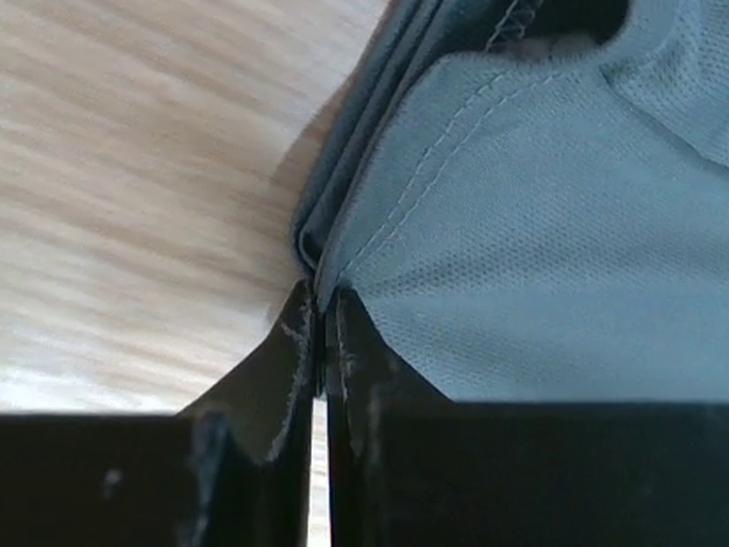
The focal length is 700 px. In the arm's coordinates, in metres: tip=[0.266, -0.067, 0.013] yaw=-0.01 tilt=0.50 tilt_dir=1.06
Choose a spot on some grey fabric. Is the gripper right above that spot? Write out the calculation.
Grey fabric: pixel (648, 209)
Going straight down, the gripper lands at: (320, 290)
Offset right in the image ≈ 0.080 m
Offset up in the image ≈ 0.012 m
Image right, in the arm's axes = (cos(yaw), sin(yaw)) = (cos(-0.01), sin(-0.01)) = (1.000, -0.010)
Image up, in the arm's axes = (-sin(yaw), cos(yaw)) = (0.010, 1.000)
Move = offset right × image right + offset up × image up = 0.080 × (1.000, -0.010) + 0.012 × (0.010, 1.000) = (0.080, 0.011) m
New position = tip + move = (0.266, -0.067) + (0.080, 0.011) = (0.346, -0.056) m
Length of the move = √(0.080² + 0.011²) = 0.081 m
Lined up (within 0.02 m)? 0.081 ≥ 0.02, so no
